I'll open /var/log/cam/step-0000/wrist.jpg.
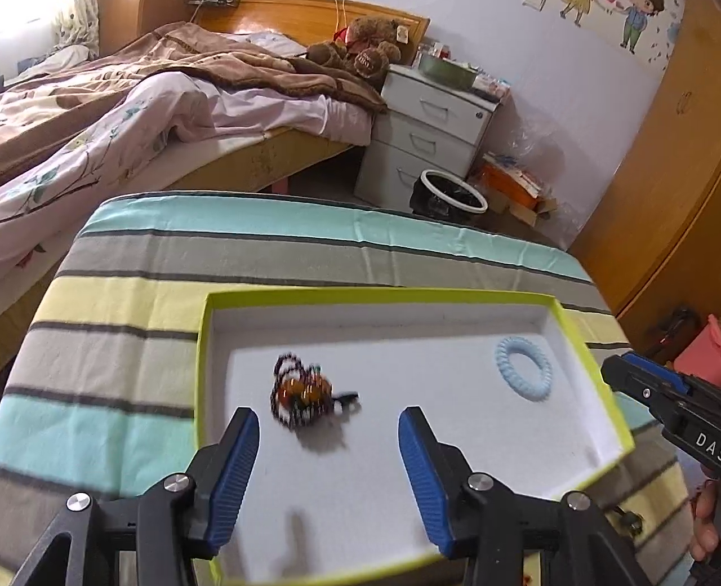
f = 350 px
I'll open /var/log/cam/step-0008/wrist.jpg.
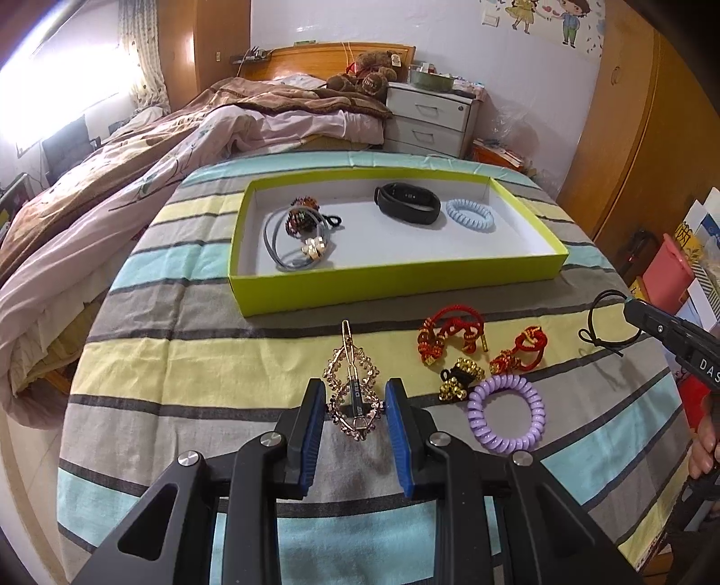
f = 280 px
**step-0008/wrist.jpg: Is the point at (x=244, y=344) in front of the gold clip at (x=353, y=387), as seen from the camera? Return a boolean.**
False

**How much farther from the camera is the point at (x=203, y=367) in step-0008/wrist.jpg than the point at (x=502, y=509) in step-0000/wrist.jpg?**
82 millimeters.

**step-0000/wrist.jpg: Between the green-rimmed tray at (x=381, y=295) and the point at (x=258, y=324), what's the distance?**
About 78 millimeters.

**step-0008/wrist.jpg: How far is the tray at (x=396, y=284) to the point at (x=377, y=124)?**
About 1220 millimeters.

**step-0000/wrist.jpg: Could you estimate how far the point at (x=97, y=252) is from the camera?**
About 213 millimeters.

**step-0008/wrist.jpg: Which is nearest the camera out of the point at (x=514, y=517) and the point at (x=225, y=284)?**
The point at (x=514, y=517).

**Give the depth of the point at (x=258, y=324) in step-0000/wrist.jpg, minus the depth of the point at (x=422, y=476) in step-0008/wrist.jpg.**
136 millimeters.

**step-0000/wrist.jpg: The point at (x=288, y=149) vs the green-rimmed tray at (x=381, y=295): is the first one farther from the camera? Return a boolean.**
True

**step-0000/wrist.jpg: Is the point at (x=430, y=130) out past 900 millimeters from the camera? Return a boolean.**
True

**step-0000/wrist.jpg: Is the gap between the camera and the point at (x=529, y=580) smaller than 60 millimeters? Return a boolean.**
False

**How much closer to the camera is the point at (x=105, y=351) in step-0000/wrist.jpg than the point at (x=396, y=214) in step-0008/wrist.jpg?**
84 millimeters.

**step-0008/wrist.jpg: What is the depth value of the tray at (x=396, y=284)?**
About 176 millimeters.

